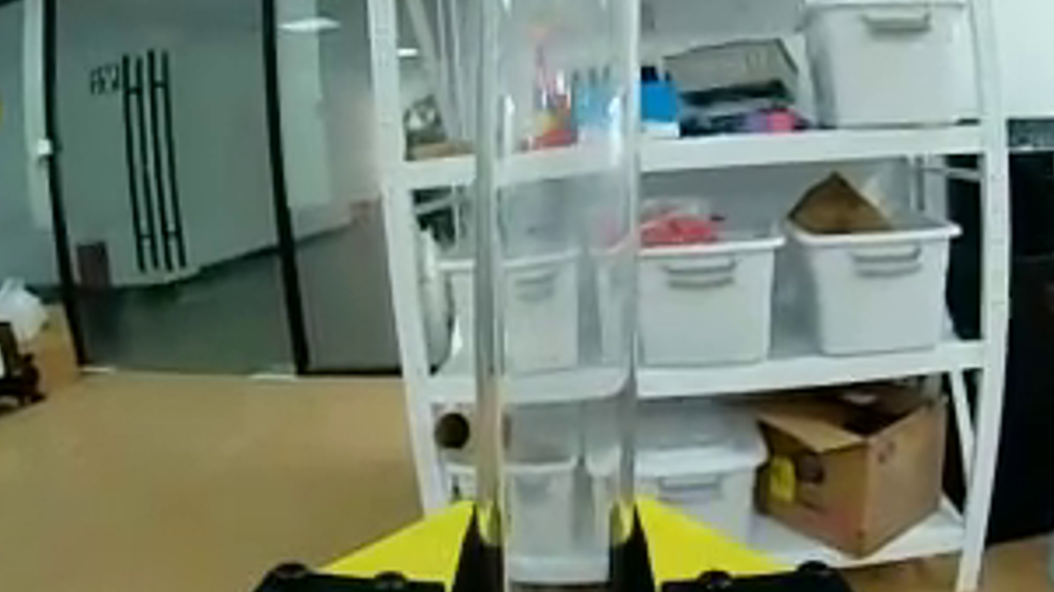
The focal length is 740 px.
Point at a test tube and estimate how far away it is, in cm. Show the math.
Location: (562, 8)
Edge pixels: (477, 436), (631, 439)
Size in the image = √((631 − 477)² + (439 − 436)²) = 154 px
Actual size ≈ 2.0 cm
Depth = focal length × actual size / size in the image = 740 × 2.0 / 154 = 9.6 cm
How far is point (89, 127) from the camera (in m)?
3.399
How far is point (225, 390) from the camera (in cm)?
319.5
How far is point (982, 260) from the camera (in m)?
1.400
